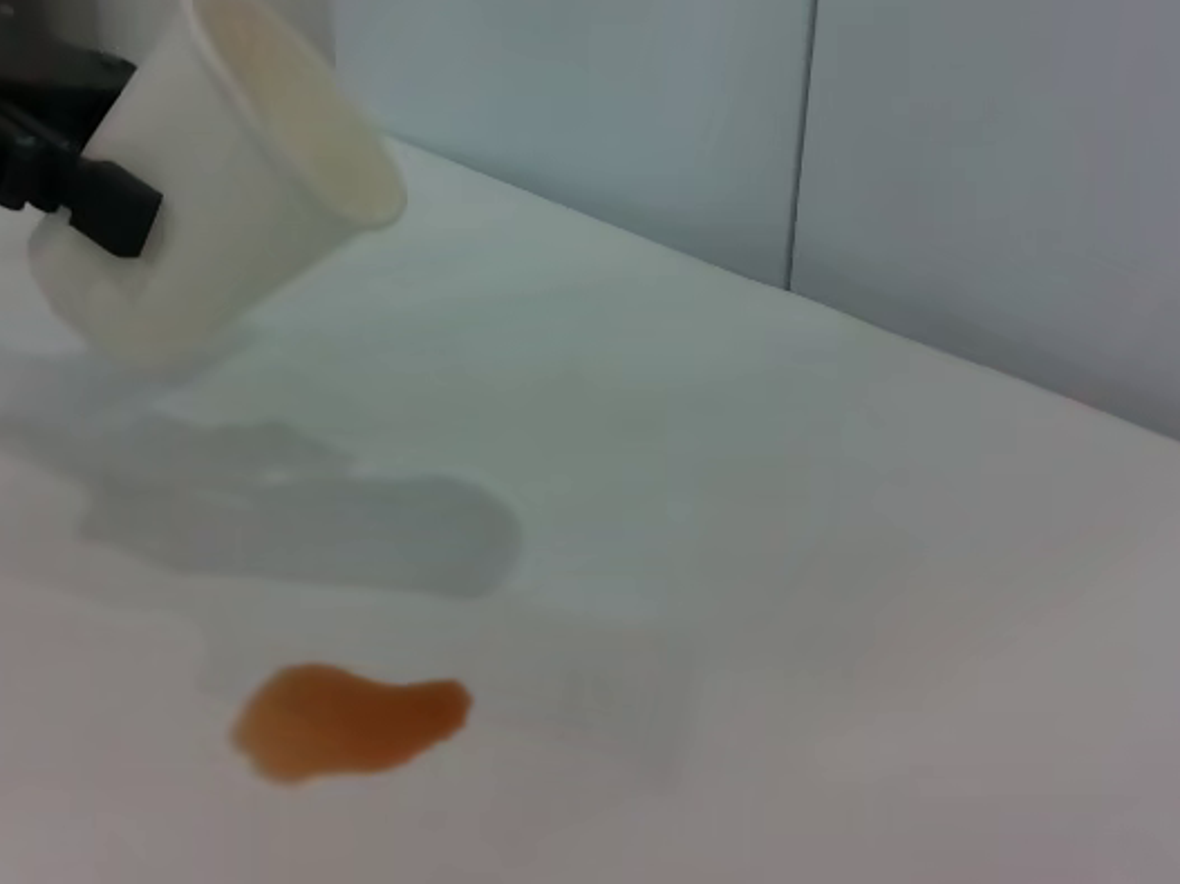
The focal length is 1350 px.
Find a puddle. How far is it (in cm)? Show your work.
Location: (348, 723)
Edge pixels: (236, 722), (464, 722)
Span in pixels = 464 - 236 = 228 px
True span ~ 5.7 cm
Depth = focal length * true span / span in pixels = 1350 * 5.7 / 228 = 33.8 cm
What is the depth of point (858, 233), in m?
0.618
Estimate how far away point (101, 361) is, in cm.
54.9
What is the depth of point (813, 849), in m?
0.305
